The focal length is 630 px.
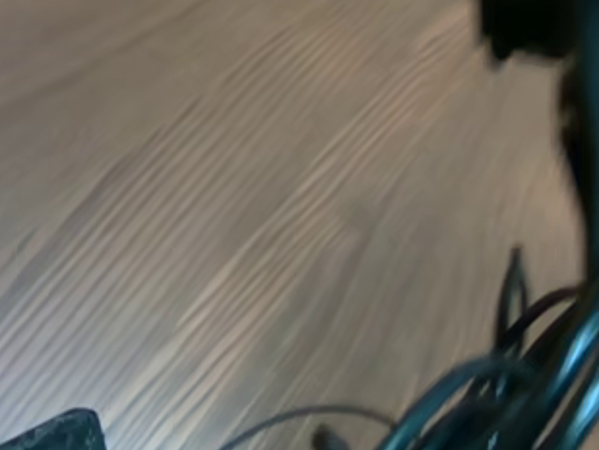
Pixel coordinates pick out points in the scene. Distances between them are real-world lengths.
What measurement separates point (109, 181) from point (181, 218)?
6.0 cm

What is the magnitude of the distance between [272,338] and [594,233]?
359 mm

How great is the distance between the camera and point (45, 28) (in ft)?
1.971

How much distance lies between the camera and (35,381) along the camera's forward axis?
16.09 inches

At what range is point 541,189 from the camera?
63.7 centimetres

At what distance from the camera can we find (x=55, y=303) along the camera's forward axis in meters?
0.442

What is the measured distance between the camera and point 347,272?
1.674 ft

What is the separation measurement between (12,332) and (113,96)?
227 mm

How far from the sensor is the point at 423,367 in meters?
0.471

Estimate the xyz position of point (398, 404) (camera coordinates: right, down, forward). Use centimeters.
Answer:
(7.1, 12.9, 44.8)

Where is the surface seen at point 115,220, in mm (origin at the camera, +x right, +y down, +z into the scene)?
(-130, -3, 492)

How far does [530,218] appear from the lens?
0.604 meters

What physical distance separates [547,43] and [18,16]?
0.544 m

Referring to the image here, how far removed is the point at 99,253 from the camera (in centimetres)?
47.2

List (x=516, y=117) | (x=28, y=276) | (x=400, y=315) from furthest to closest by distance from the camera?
(x=516, y=117) → (x=400, y=315) → (x=28, y=276)

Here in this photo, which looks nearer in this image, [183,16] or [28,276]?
[28,276]

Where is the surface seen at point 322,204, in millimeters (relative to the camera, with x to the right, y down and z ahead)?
(22, -17, 550)

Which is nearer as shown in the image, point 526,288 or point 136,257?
point 136,257

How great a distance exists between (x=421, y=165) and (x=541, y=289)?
6.60 inches

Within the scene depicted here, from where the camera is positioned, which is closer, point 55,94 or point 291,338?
point 291,338

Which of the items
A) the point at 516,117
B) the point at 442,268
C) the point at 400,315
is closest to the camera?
the point at 400,315

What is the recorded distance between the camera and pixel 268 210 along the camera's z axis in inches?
20.91

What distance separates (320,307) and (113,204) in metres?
0.171
